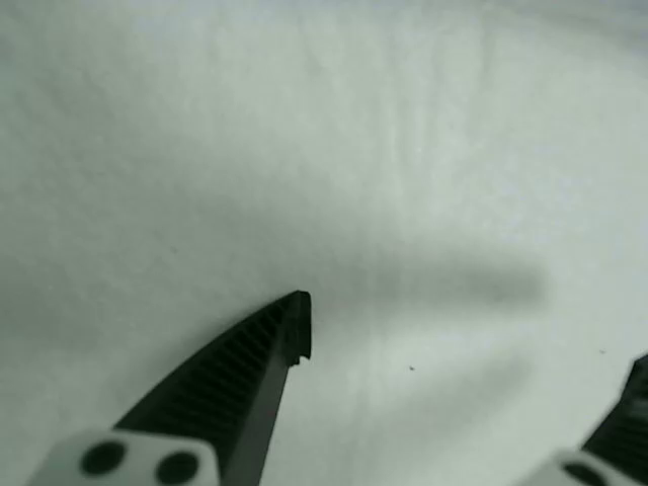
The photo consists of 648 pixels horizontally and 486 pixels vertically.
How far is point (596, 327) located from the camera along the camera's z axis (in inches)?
5.10

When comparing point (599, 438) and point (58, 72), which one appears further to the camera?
point (58, 72)

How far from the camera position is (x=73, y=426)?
122 millimetres

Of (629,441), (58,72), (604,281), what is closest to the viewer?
(629,441)

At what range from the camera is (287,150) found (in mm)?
110

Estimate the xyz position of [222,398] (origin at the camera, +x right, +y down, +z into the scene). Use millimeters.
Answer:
(-19, 31, 89)

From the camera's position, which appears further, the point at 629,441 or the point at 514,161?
the point at 514,161

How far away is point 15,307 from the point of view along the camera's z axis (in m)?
0.113

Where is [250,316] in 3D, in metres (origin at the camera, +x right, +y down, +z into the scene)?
(-0.017, 0.020, 0.116)

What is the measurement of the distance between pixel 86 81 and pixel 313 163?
0.054 metres

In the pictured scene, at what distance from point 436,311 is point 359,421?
0.038 metres

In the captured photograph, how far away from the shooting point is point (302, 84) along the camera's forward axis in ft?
0.349

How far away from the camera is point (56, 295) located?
0.114 m

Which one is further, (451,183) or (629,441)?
(451,183)

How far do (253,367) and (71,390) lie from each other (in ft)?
0.180

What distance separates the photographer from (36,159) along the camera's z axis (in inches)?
4.15

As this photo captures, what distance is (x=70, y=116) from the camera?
0.104 m

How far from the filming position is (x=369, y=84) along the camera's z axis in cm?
10.8

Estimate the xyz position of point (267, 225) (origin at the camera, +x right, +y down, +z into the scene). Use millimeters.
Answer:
(-12, -3, 114)

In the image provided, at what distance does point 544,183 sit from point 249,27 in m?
0.081

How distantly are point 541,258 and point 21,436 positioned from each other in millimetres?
146

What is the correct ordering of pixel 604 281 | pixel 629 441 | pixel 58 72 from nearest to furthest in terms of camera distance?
1. pixel 629 441
2. pixel 58 72
3. pixel 604 281

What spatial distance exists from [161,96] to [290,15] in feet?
0.112
